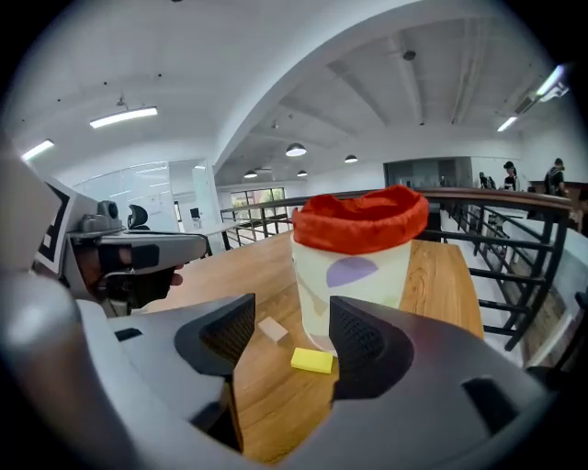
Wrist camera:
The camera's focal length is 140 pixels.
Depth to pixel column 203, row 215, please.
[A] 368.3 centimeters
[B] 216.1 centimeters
A

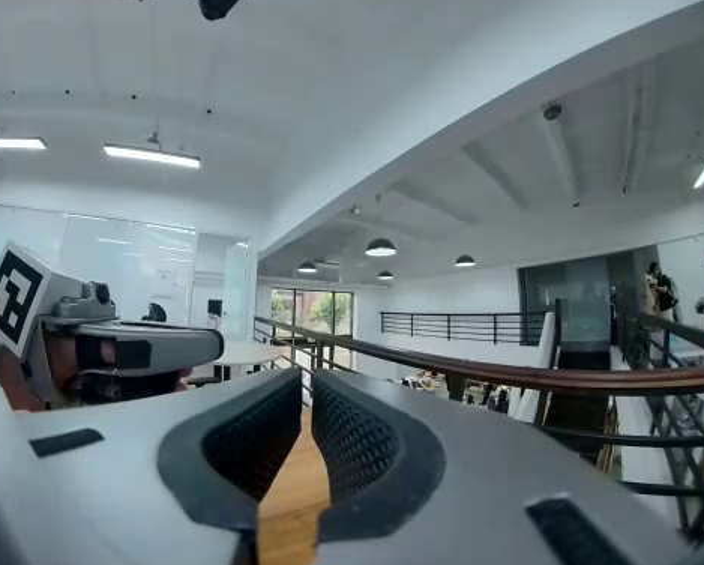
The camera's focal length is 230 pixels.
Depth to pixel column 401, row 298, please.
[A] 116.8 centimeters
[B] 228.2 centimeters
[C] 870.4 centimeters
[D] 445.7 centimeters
C

